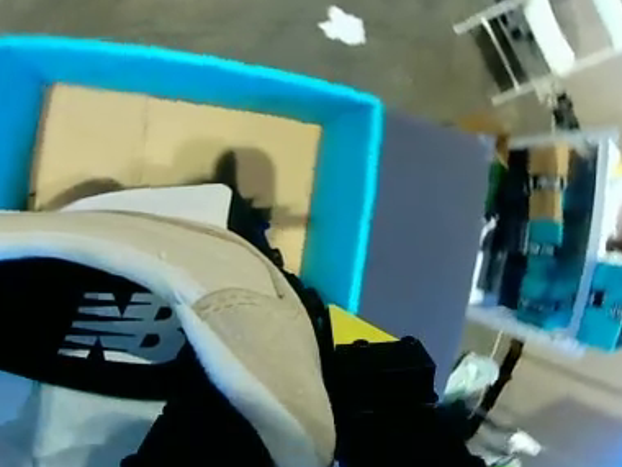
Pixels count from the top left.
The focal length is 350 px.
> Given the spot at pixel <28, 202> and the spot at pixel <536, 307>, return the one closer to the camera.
the spot at pixel <28, 202>
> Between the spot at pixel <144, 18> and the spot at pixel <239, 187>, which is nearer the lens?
the spot at pixel <239, 187>
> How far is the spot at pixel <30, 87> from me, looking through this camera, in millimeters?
approx. 258 millimetres
